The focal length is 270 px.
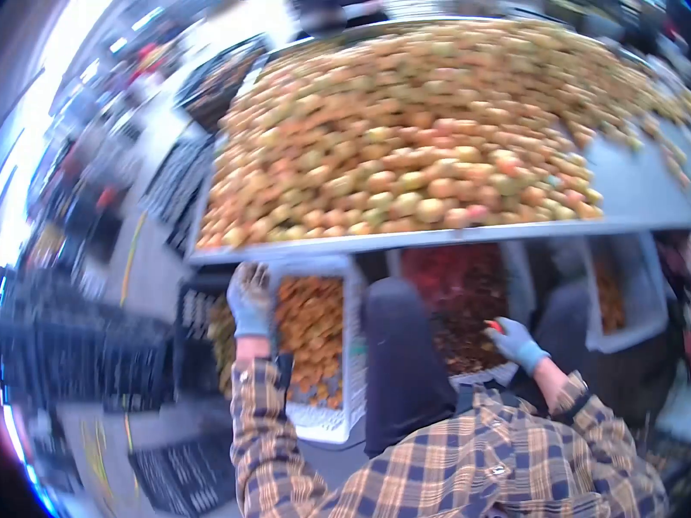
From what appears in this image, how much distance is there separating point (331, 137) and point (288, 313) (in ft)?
1.958

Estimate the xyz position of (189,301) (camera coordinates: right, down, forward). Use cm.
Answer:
(-60.3, 16.7, 89.1)

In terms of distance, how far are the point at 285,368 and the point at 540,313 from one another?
0.525 metres

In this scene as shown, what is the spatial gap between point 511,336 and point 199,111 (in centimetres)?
137.3

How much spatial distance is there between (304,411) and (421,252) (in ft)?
2.176

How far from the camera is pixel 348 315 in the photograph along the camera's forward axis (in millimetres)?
672

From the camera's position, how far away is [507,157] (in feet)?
1.466

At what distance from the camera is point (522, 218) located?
0.449 m

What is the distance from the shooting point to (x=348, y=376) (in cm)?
63.2

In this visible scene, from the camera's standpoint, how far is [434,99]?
0.521m

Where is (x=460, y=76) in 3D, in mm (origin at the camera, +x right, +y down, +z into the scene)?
(281, -460, 505)

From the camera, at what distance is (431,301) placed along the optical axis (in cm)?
77.9

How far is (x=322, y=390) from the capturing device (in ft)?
2.843

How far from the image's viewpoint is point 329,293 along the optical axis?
0.901 meters

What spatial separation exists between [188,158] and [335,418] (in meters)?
0.996

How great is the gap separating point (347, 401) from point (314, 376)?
30.3 cm

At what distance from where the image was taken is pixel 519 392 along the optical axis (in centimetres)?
38.2

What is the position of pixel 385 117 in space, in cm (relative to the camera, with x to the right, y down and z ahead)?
(9.0, -33.4, 56.1)
